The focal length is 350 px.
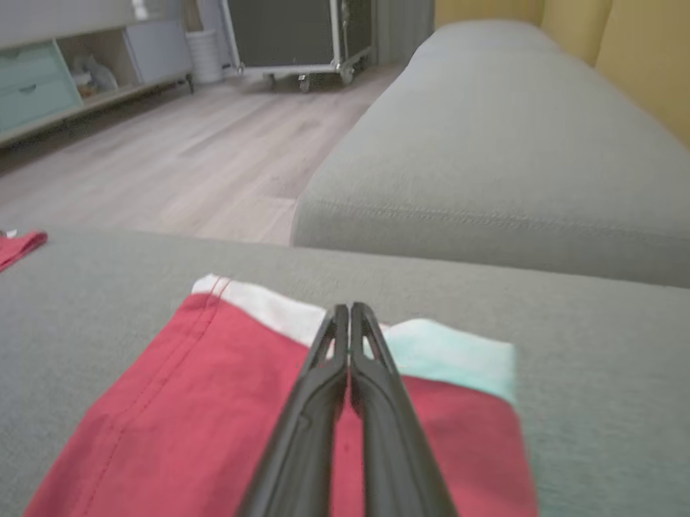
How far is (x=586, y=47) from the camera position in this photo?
1.172 meters

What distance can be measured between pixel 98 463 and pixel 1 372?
0.504 feet

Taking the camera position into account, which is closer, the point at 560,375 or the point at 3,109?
the point at 560,375

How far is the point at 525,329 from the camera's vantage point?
0.691 feet

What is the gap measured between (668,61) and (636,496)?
2.935 feet

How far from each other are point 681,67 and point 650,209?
1.564ft

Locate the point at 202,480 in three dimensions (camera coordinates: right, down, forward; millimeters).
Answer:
(-47, 72, 109)

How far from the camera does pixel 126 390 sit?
13.2 cm

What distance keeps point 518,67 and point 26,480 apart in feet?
3.633

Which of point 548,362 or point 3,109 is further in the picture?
point 3,109

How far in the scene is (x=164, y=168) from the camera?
1.525 m

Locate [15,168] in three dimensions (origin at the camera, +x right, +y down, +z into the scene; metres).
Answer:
(-1.594, -0.439, 1.695)

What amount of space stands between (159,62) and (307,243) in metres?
2.492

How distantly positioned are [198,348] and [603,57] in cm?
138.8

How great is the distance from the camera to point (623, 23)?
944 millimetres

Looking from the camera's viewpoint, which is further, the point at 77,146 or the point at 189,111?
the point at 189,111

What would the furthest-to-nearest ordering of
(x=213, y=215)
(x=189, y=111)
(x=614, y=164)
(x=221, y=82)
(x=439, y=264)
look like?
(x=221, y=82), (x=189, y=111), (x=213, y=215), (x=614, y=164), (x=439, y=264)

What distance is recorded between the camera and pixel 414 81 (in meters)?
0.860

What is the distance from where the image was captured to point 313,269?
280mm

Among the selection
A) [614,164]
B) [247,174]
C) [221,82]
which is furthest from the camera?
[221,82]

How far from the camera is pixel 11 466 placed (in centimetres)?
15.2

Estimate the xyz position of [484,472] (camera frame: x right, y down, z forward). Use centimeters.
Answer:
(4.8, 7.3, 11.4)

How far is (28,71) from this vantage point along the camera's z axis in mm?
1650
